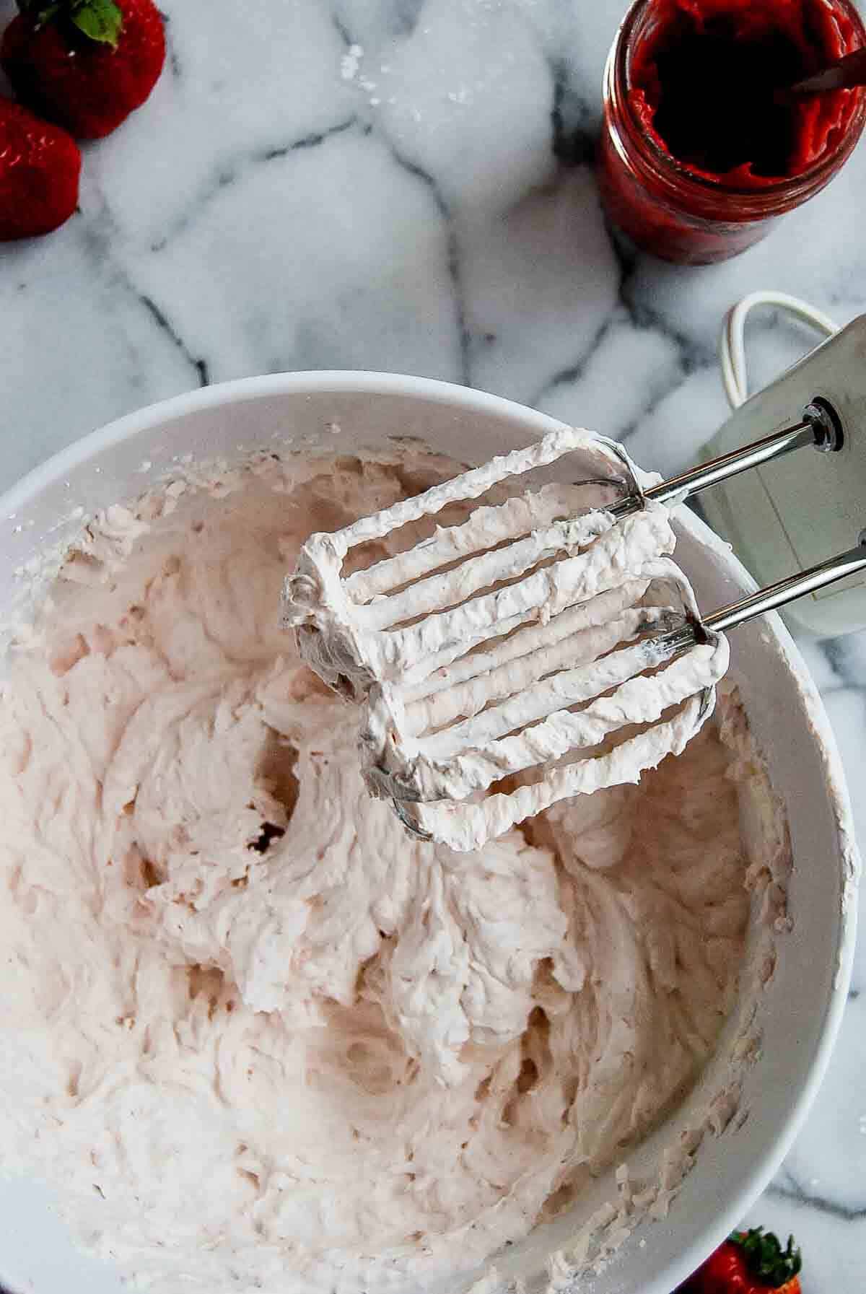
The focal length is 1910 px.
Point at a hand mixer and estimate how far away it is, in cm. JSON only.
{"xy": [532, 631], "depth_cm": 51.8}
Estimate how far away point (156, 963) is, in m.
0.667
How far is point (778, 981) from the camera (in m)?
0.609
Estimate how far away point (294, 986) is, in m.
0.663
